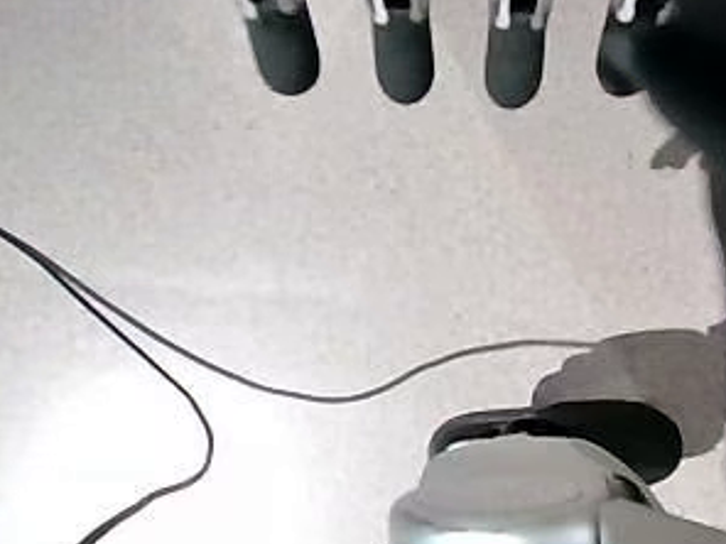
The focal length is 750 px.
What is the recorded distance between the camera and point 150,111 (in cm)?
72.8

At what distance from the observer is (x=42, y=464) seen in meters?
0.65

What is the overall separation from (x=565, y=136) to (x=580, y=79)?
0.180 feet

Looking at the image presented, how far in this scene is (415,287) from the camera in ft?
2.15

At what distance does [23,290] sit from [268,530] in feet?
0.98

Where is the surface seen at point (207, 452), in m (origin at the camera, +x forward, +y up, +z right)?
(0.632, -0.149, -0.126)

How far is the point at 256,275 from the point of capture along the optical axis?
2.209ft

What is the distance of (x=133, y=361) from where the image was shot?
66.2 cm

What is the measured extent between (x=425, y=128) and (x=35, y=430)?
16.53 inches

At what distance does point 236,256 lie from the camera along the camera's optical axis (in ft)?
2.23

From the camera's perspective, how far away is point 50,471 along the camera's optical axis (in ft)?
2.13

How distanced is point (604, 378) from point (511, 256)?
0.439 feet

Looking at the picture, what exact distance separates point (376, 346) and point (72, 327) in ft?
0.85

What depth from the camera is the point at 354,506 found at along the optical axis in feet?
1.95

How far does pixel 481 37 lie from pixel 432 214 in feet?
0.56

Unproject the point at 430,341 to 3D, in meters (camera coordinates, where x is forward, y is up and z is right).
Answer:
(0.639, -0.059, 0.059)

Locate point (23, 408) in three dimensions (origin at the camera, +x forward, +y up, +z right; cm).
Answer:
(66.6, -11.6, -27.8)

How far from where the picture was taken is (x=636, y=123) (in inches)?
26.34
